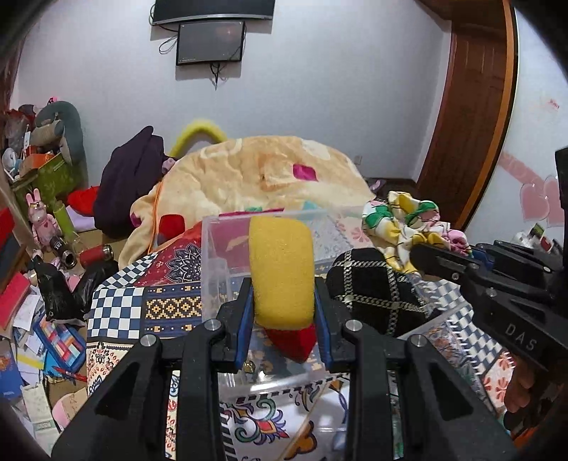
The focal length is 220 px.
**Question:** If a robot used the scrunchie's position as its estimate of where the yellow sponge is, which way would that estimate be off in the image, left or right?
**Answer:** right

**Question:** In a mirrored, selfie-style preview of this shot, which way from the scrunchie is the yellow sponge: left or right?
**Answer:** right

